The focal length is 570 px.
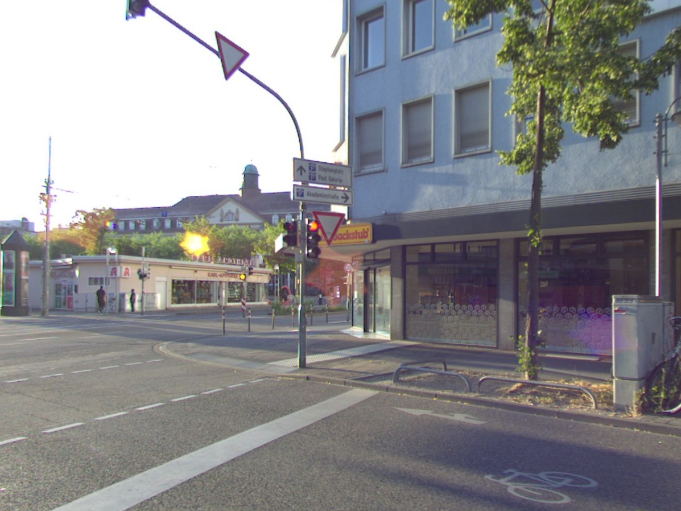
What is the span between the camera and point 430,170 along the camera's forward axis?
609 inches

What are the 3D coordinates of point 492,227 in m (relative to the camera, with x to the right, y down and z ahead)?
(3.30, -0.59, 12.06)

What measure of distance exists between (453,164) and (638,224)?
563 centimetres

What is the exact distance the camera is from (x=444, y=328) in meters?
14.9

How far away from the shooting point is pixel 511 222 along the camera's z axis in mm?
11705

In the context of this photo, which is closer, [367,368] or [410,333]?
[367,368]

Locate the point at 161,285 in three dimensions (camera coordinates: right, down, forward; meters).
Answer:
(-14.22, 2.41, 47.17)

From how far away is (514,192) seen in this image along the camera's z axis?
1357cm

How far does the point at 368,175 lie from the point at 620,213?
8.35 meters

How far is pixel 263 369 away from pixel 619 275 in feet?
48.9

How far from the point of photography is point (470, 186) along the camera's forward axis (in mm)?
14519

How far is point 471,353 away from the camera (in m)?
13.5

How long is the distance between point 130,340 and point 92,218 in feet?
143

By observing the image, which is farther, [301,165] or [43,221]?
[43,221]

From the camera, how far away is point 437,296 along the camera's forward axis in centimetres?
2589

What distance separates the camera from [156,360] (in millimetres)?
13912

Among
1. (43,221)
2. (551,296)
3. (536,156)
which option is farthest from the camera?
(43,221)

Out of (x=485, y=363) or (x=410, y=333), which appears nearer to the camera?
(x=485, y=363)

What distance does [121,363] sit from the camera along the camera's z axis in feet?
43.7

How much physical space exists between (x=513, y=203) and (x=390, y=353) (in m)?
4.71

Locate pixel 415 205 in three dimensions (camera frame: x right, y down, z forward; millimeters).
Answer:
(2122, -1359, 15795)

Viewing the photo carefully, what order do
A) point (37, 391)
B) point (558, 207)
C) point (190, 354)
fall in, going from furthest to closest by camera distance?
point (190, 354), point (558, 207), point (37, 391)

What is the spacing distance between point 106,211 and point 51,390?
57.9 meters
